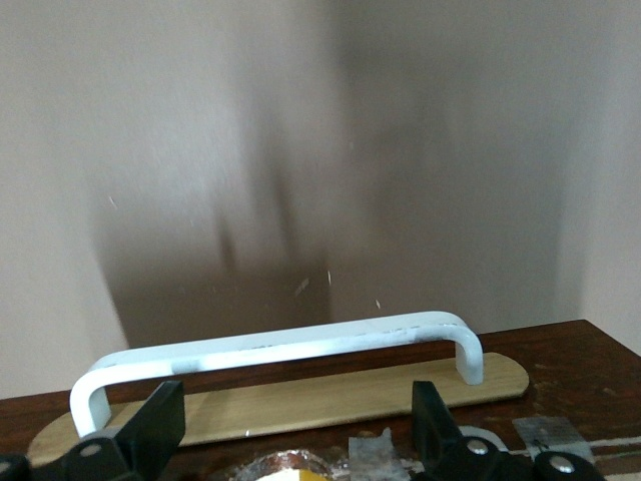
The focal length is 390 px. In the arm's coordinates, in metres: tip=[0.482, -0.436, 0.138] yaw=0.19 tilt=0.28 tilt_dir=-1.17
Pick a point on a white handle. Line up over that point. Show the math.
White handle: at (280, 352)
Where the gripper would land: (298, 260)
Gap right in the picture ≈ -0.007 m
Gap up in the picture ≈ 0.010 m (as if seen from straight overhead; perspective puts the point's pixel below the landing spot)
Picture right, in the arm's axes = (cos(yaw), sin(yaw)) = (cos(0.19), sin(0.19)) = (0.982, 0.189)
Picture up, in the arm's axes = (-sin(yaw), cos(yaw)) = (-0.189, 0.982)
Move = gap right · picture right + gap up · picture up = -0.007 · (0.982, 0.189) + 0.010 · (-0.189, 0.982) = (-0.009, 0.008) m
Goal = tip + move = (0.482, -0.436) + (-0.009, 0.008) = (0.473, -0.428) m
Length of the move = √((-0.009)² + 0.008²) = 0.012 m
Lined up already (within 0.02 m)? 0.012 < 0.02, so yes
